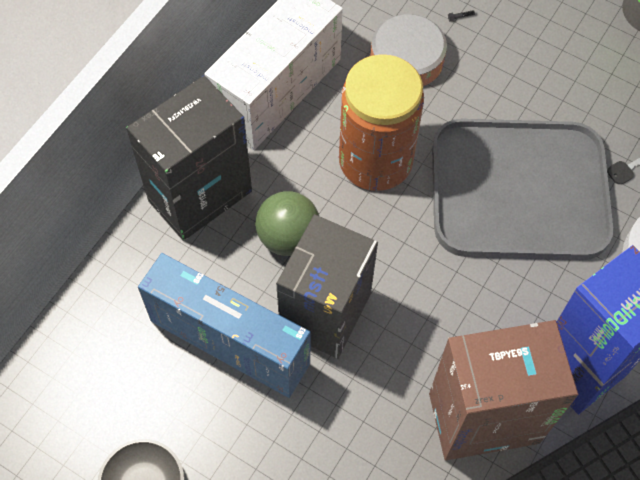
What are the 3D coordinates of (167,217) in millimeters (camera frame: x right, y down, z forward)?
(-159, -23, 1071)

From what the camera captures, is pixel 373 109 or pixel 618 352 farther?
pixel 373 109

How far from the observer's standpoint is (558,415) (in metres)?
0.901

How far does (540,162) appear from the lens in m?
1.125

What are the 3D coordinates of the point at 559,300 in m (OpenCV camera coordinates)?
(0.247, 0.062, 1.056)

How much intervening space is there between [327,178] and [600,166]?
299 millimetres

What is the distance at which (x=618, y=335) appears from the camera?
0.840m

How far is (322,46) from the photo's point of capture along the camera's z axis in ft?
3.668

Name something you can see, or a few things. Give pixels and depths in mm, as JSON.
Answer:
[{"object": "can", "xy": [412, 43], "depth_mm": 1154}, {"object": "jar", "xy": [380, 121], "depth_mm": 987}]

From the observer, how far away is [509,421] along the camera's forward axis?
888mm

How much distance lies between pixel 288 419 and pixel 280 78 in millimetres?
353

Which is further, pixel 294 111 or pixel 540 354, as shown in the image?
pixel 294 111

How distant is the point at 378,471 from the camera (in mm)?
977

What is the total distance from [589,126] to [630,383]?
0.300 metres

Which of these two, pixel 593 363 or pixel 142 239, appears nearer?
pixel 593 363

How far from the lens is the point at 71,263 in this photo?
1108 mm

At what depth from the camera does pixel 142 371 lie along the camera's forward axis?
1019 millimetres

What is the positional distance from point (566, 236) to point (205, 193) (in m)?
0.382
